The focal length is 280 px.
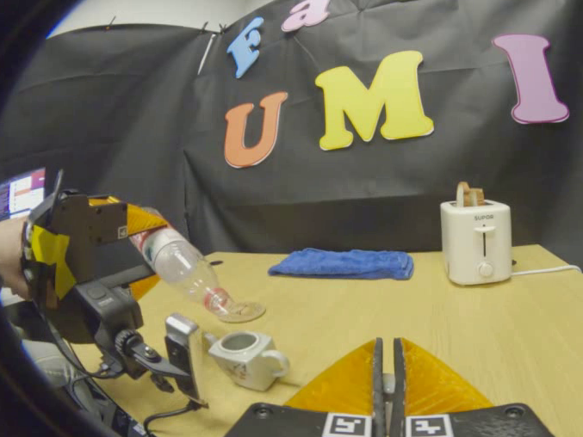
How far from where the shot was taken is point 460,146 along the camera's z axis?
0.56m

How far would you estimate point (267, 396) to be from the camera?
235 mm

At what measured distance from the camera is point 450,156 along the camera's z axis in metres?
0.58

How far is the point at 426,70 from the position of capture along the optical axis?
589 millimetres

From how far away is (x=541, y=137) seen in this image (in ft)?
1.35

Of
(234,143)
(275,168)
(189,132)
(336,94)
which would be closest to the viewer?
(336,94)

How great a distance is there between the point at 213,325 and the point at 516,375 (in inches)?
17.98

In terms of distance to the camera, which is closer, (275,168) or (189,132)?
(275,168)

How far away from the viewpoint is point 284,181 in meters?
0.93

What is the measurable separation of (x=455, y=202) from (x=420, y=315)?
353 mm

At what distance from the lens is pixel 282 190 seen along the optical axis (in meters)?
0.93

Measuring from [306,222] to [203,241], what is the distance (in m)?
0.59

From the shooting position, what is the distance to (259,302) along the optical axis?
1.719 ft

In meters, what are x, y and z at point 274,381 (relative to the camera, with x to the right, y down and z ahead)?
(-0.039, 0.204, 0.262)

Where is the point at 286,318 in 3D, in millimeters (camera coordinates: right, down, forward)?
(-19, 190, 442)

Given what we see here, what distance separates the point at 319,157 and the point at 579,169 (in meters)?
0.75

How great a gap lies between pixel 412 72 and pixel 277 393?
0.85 m

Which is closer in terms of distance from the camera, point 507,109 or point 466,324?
point 466,324

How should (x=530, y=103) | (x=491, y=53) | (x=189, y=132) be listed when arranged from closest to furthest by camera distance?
(x=530, y=103) → (x=491, y=53) → (x=189, y=132)

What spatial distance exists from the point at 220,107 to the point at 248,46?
37.4 cm

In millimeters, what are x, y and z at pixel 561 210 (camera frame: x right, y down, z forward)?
(632, -25, 417)

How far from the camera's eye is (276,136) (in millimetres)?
957

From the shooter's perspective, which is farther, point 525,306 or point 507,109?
point 507,109
